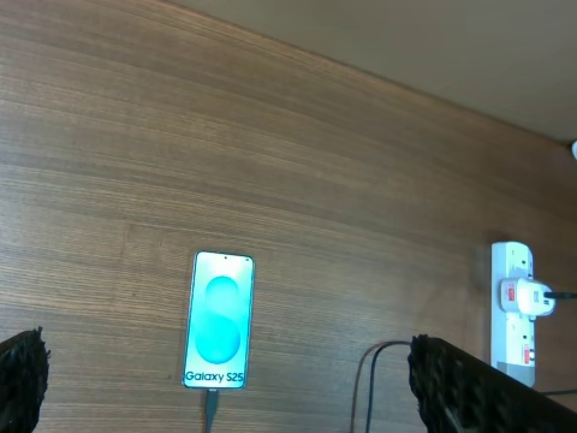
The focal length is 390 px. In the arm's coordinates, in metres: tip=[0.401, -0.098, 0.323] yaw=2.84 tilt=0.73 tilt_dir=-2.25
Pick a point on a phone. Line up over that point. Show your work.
Phone: at (224, 271)
Going straight down, the gripper lands at: (133, 312)
Gap right in the picture ≈ 0.097 m
Gap up in the picture ≈ 0.046 m
Picture right, in the arm's axes = (cos(yaw), sin(yaw)) = (cos(2.84), sin(2.84)) = (-0.955, 0.297)
Picture up, in the arm's axes = (-sin(yaw), cos(yaw)) = (-0.297, -0.955)
Move = gap right · picture right + gap up · picture up = 0.097 · (-0.955, 0.297) + 0.046 · (-0.297, -0.955) = (-0.106, -0.015) m
Goal = tip + move = (0.401, -0.098) + (-0.106, -0.015) = (0.295, -0.113) m
Length of the move = √((-0.106)² + (-0.015)²) = 0.107 m
Lined up to begin with (within 0.02 m)? 0.107 ≥ 0.02, so no
